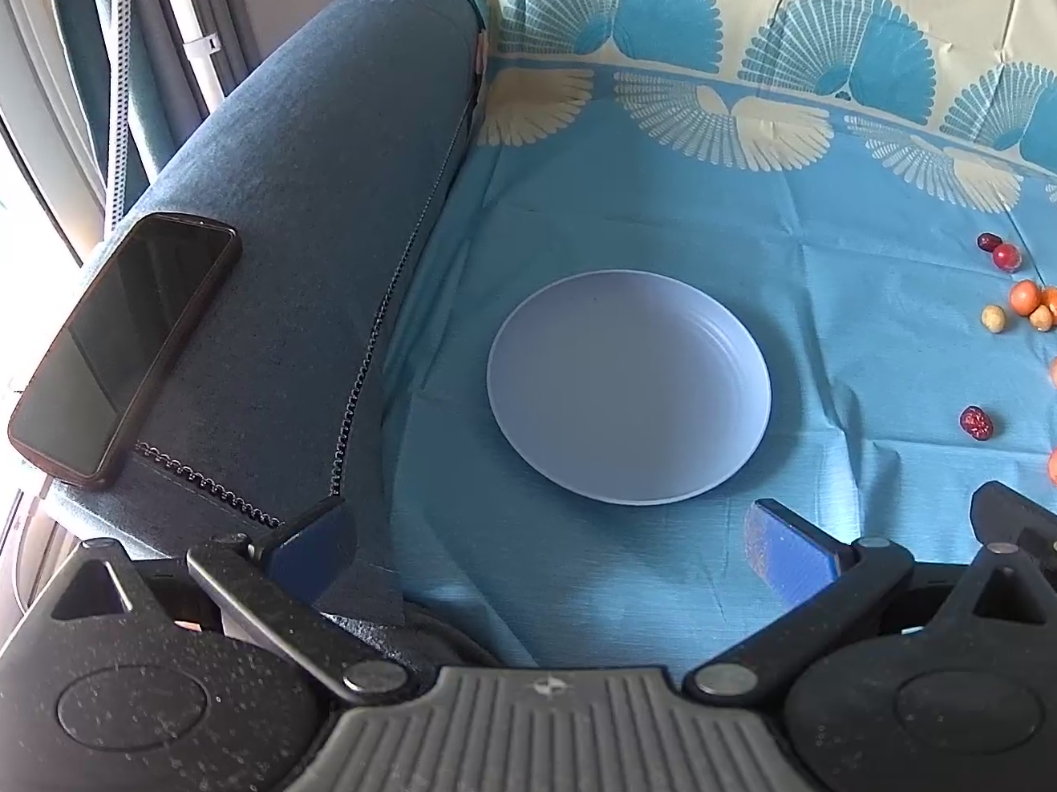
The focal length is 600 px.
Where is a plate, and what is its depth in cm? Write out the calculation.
Position in the image: (627, 385)
Opposite edges: (488, 387), (770, 387)
Span in pixels = 770 - 488 = 282 px
True span ~ 19.6 cm
Depth = focal length * true span / span in pixels = 600 * 19.6 / 282 = 41.7 cm
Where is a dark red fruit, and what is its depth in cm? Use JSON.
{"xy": [974, 418], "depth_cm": 38.6}
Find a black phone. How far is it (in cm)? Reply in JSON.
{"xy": [88, 397], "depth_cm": 21.8}
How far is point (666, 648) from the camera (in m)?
0.316
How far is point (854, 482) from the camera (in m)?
0.362
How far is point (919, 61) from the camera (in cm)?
58.1
